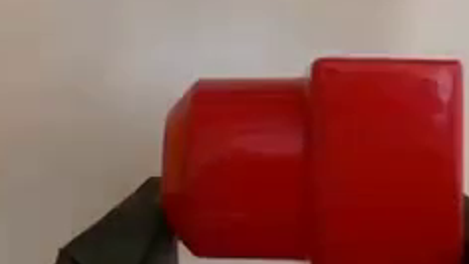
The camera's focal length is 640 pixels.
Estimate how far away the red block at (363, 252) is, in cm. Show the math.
Physical size: about 3.4 cm
Opposite edges: (191, 252), (462, 252)
Size in the image = 462 - 191 = 271 px
Distance from the camera = focal length * physical size / size in the image = 640 * 3.4 / 271 = 8.0 cm
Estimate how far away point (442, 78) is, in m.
0.080
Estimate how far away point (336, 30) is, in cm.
22.4
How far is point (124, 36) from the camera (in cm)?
20.6
